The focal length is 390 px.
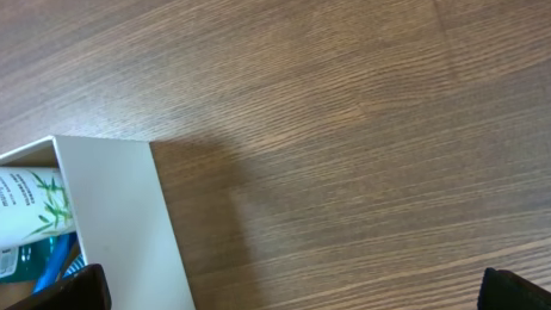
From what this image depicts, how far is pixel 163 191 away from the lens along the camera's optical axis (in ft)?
1.12

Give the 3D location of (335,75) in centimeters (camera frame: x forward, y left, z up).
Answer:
(30.3, -4.8, 6.3)

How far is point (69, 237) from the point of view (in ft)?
1.16

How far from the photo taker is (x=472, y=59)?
0.28 metres

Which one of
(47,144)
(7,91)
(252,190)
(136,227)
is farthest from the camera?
(7,91)

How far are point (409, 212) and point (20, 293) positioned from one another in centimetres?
36.1

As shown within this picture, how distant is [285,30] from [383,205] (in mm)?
161

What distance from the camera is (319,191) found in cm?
30.6

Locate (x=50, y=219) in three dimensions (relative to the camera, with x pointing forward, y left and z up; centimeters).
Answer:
(27.2, 15.0, -4.3)

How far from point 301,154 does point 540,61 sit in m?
0.19

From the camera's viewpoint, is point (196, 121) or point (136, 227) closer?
point (136, 227)

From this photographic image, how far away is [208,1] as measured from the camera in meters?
0.34

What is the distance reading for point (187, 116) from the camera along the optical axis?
338 millimetres

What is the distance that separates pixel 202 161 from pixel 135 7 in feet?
0.51

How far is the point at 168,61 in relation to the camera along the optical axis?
0.34 meters

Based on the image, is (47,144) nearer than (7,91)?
Yes

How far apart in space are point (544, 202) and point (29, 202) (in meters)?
0.35

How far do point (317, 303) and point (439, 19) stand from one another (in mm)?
239

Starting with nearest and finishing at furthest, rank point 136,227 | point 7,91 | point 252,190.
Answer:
point 136,227, point 252,190, point 7,91

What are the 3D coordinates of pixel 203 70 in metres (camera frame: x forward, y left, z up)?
(0.335, 0.061, 0.072)

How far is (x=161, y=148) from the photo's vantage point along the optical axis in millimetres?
344

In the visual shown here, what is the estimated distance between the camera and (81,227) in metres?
0.24
